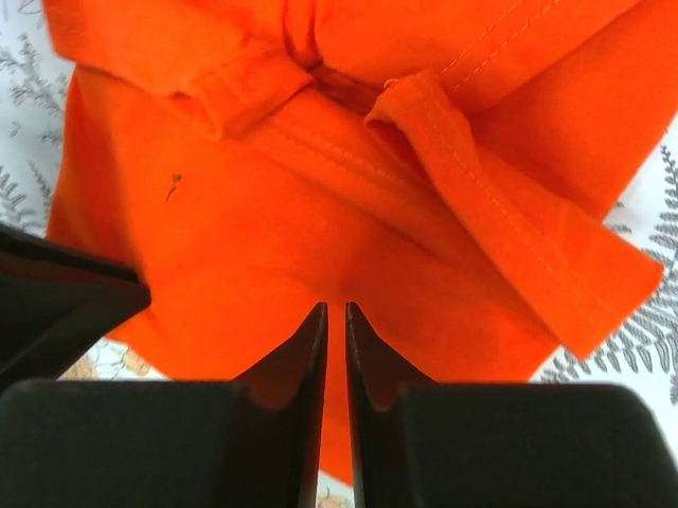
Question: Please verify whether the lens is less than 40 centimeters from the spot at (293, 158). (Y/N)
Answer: Y

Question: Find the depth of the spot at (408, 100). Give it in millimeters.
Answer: Its depth is about 116 millimeters.

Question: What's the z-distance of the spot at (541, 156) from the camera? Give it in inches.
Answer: 5.5 inches.

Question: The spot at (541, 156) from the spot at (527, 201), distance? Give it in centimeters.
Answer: Just about 2.6 centimeters.

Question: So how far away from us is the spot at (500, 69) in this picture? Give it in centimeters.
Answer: Somewhere near 12.3 centimeters.

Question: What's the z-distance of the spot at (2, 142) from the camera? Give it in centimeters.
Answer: Its depth is about 22.2 centimeters.

